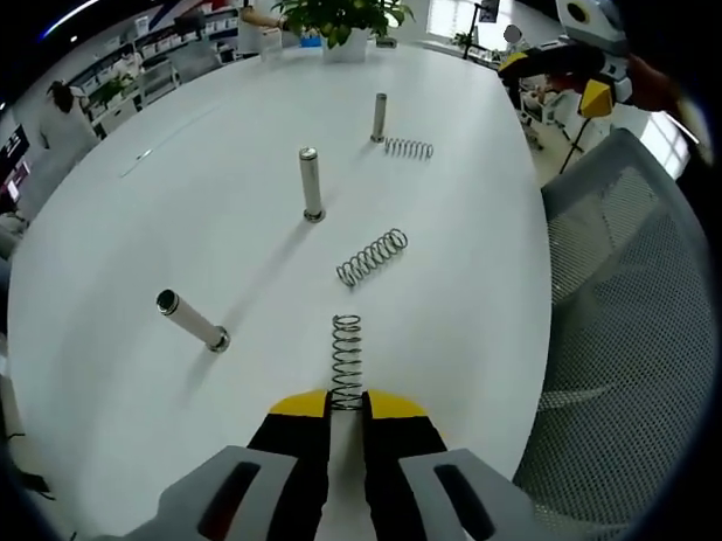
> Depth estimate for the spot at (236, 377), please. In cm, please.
12.2 cm
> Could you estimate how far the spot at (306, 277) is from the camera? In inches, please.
6.3 in
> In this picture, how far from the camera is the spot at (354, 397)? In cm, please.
12.2 cm
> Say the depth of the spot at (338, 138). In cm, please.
26.0 cm
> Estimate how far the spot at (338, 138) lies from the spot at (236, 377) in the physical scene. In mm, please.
262 mm
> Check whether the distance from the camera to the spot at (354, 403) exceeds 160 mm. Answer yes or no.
No
